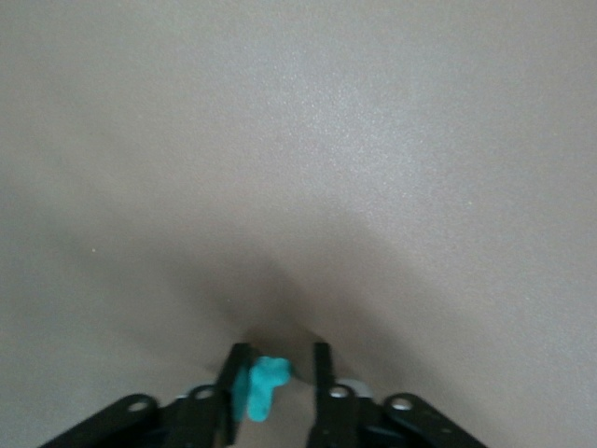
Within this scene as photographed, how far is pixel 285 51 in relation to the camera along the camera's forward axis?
0.146m

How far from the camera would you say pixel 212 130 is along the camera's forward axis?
0.490 feet

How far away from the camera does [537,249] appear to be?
145 mm

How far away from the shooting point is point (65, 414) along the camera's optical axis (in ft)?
0.530

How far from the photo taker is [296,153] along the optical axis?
0.486 ft

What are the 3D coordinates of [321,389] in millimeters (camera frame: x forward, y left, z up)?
(122, -7, -55)

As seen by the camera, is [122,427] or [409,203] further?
[409,203]

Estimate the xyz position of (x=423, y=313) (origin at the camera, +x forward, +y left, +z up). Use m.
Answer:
(0.150, -0.050, -0.035)

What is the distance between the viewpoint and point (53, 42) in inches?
5.94

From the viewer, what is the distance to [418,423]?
100 millimetres

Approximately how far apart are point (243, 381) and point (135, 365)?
0.052 m

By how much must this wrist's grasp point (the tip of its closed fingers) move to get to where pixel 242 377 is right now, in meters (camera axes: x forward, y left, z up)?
(-0.023, 0.013, 0.004)

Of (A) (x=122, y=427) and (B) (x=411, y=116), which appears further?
(B) (x=411, y=116)

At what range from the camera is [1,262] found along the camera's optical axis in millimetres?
158

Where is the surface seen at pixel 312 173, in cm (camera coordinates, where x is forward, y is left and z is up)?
(14.8, -0.4, 2.3)

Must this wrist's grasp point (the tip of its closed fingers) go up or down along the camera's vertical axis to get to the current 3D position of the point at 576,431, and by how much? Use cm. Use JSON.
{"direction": "down", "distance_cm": 2.2}

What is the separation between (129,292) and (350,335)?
9.7cm

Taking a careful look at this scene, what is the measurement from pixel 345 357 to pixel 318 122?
9.9 cm

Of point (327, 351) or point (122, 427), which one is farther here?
point (327, 351)

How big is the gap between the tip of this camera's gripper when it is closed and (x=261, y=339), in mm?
19

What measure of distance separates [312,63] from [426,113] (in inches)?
1.98

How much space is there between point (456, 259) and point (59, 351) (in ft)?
0.581

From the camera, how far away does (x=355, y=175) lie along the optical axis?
0.483ft

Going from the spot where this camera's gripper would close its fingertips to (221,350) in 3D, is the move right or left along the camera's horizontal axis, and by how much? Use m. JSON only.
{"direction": "left", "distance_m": 0.024}

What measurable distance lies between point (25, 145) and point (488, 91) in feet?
0.637
